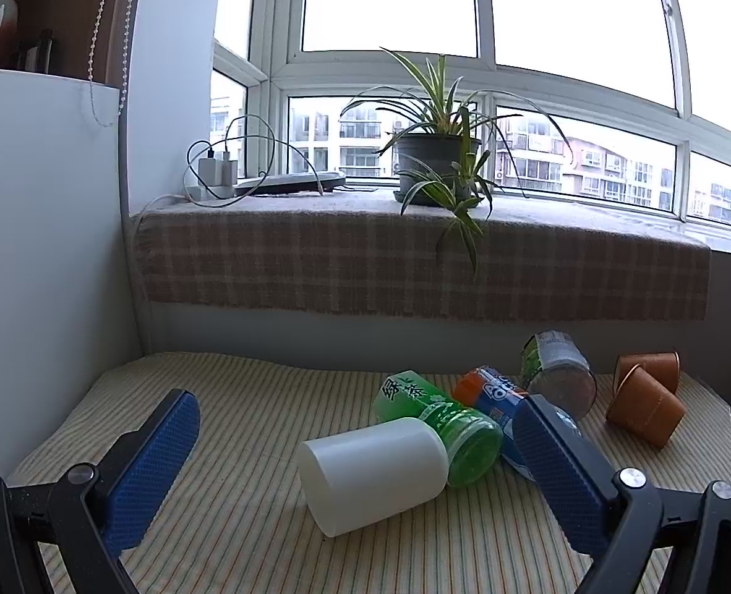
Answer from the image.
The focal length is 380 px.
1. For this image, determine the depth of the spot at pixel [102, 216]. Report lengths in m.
The depth is 0.434 m.
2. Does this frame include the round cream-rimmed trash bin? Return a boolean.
false
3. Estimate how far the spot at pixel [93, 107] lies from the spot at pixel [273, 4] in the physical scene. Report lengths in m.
About 0.933 m apart.
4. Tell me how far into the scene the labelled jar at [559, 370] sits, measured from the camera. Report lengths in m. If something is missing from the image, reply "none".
It's roughly 0.340 m from the lens.
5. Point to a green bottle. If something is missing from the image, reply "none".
[441, 423]
